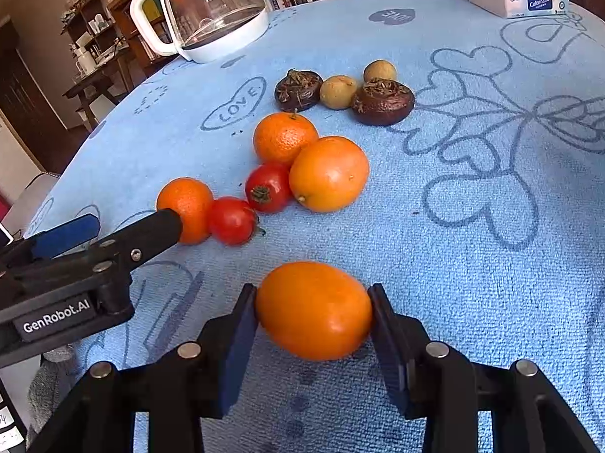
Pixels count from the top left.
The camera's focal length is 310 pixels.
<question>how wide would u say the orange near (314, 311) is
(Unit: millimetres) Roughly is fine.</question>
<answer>42</answer>
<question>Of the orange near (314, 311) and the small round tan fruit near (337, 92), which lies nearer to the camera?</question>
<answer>orange</answer>
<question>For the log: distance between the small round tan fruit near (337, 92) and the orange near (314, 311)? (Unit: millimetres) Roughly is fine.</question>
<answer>163</answer>
